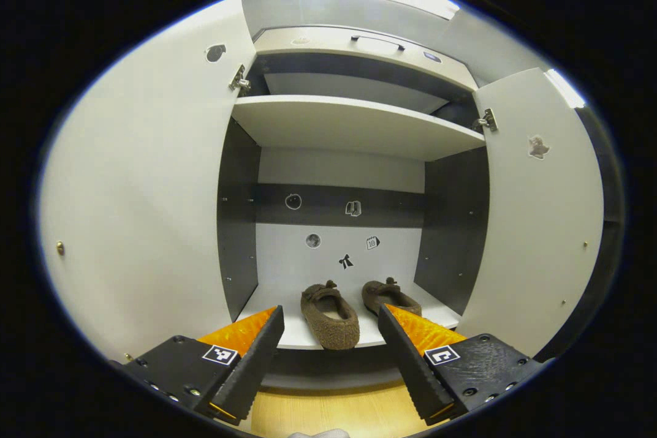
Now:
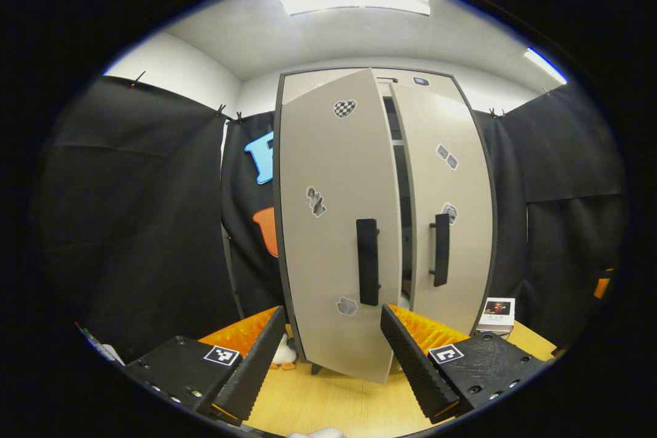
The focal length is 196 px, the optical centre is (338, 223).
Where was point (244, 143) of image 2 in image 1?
hidden
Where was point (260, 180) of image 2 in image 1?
hidden
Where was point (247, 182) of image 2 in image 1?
hidden
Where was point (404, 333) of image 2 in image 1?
on the gripper
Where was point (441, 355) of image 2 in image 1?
on the gripper
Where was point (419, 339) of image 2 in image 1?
on the gripper
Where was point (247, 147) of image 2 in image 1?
hidden
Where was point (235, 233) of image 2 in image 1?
hidden
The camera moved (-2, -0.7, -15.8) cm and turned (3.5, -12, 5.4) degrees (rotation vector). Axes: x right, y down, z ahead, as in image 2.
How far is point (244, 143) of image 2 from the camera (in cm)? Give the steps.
Match in image 1: hidden, so can't triangulate
Depth ≈ 97.4 cm
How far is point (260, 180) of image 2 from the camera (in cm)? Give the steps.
Match in image 1: hidden, so can't triangulate
Depth ≈ 99.3 cm
